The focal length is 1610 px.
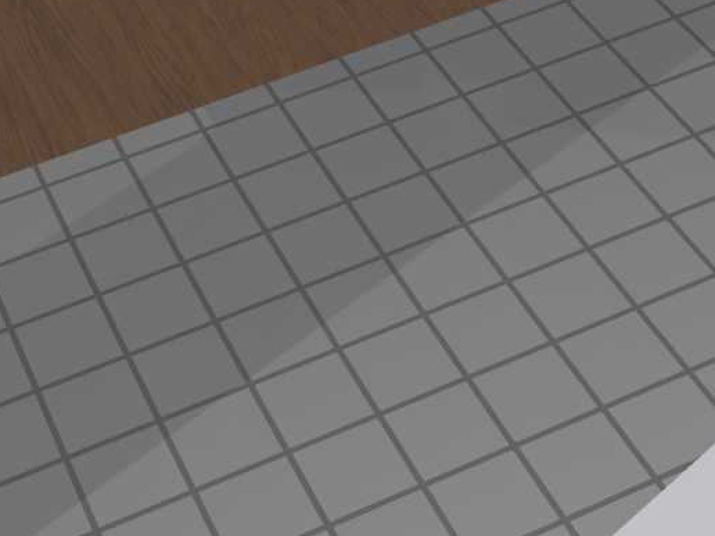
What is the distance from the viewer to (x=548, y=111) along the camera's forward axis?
0.79 m

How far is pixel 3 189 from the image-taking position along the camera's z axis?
784mm

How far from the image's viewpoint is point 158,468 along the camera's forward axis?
65.6 centimetres

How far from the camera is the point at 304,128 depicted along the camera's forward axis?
79.6 cm

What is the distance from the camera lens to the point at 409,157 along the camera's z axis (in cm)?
77.5

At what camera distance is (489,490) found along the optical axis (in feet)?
2.08

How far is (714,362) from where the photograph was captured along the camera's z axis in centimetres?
67.0

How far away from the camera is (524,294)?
0.71m
